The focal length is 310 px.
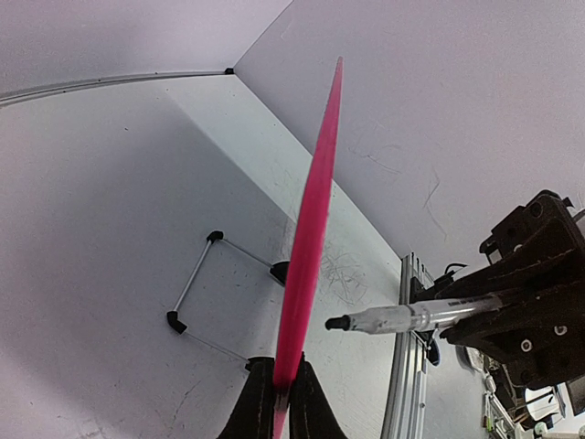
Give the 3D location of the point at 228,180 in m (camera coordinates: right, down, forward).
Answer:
(-0.092, -0.055, 0.508)

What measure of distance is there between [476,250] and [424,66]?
0.520m

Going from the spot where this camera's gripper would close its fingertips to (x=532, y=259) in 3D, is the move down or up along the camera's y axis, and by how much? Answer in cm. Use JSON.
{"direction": "up", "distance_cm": 3.2}

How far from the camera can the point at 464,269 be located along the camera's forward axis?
80.0 centimetres

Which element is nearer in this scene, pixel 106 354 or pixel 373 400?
pixel 106 354

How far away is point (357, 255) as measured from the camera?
66.6 centimetres

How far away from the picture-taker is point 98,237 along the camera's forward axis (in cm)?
29.1

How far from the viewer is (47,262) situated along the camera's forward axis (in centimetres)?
23.6

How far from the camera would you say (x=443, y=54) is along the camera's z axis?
2.035ft

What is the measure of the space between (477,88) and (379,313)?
2.544ft

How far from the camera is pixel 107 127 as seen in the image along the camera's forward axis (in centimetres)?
38.3

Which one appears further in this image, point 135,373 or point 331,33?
point 331,33

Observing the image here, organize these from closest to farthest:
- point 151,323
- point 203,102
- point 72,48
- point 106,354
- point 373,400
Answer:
point 106,354 → point 151,323 → point 72,48 → point 373,400 → point 203,102

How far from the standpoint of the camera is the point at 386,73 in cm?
69.3

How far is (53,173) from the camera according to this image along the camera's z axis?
28.7cm

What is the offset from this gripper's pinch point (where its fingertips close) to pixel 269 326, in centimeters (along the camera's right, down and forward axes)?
(-2.0, 9.4, 29.1)

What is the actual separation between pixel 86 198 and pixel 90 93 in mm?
201

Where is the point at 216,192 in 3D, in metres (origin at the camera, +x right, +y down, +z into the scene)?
(-0.105, -0.033, 0.469)

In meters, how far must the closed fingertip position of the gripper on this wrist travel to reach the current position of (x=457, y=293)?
0.069

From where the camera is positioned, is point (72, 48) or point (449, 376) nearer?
point (72, 48)

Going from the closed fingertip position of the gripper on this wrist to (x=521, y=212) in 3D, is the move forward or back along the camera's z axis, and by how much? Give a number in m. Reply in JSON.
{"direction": "forward", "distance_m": 0.055}

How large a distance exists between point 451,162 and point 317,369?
1.996 ft

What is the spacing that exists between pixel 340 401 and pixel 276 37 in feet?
2.731

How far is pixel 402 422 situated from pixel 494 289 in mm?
469

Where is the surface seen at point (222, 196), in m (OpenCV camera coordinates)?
(-0.096, -0.027, 0.474)

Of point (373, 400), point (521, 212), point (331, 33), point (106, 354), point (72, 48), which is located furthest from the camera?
point (331, 33)

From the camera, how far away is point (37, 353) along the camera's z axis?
185 millimetres
